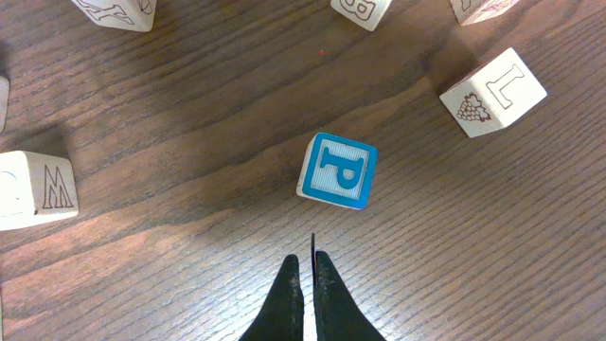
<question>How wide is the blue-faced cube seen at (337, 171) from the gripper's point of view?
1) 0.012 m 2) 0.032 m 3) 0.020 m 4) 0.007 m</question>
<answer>2) 0.032 m</answer>
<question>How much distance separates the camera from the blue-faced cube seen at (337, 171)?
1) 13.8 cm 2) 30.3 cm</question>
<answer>1) 13.8 cm</answer>
